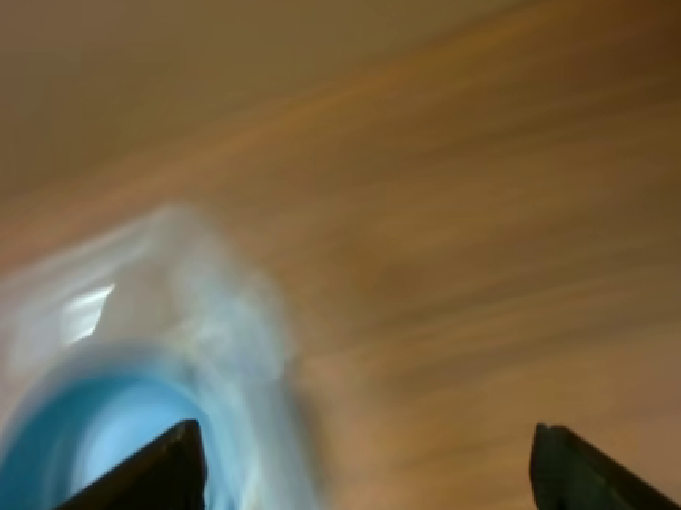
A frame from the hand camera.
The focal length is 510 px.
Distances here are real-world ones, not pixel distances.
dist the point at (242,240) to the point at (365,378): 16.0 cm.
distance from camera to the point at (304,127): 46.0 cm.
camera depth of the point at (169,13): 35.5 cm.
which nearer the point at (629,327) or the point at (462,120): The point at (629,327).
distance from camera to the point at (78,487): 43.5 cm.
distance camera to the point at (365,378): 39.4 cm.
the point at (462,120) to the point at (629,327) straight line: 20.5 cm.
